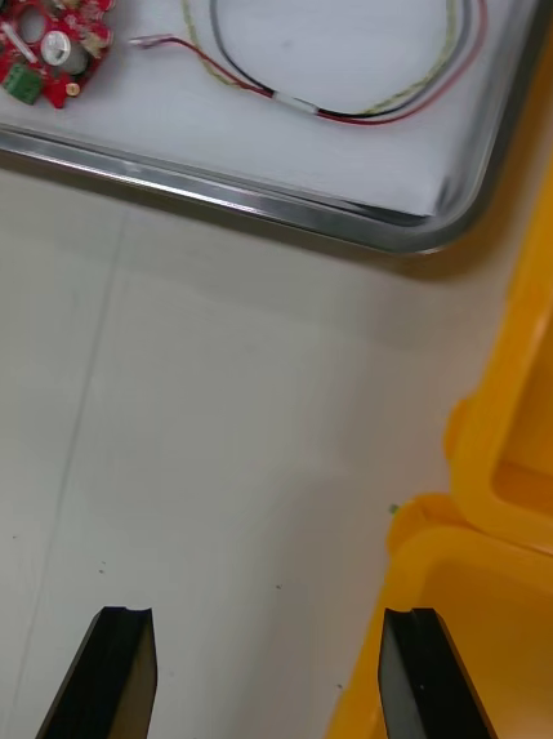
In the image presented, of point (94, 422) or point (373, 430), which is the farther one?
point (94, 422)

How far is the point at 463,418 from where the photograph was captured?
25.8 cm

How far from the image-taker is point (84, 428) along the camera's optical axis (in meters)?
0.299

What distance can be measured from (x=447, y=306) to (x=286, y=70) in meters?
0.148

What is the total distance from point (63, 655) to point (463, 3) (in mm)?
429

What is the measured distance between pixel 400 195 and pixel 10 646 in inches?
14.23

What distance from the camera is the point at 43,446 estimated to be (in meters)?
0.304

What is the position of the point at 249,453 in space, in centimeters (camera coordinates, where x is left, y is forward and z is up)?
(1.5, 28.4, -4.7)

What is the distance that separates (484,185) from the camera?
0.782 feet

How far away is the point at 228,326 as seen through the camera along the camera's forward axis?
283mm

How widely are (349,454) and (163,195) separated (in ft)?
0.579

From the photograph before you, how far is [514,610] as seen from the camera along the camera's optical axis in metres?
0.266

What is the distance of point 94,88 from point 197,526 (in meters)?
0.254

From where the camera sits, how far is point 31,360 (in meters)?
0.301

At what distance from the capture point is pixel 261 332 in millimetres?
280

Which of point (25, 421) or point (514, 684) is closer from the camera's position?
point (514, 684)

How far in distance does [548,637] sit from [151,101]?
35.7 centimetres

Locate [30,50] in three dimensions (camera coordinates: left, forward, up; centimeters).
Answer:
(13.5, 27.7, 17.5)

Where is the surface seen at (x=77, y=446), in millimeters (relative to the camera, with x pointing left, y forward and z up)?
(118, 300, -46)

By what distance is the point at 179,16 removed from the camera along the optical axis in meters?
0.270
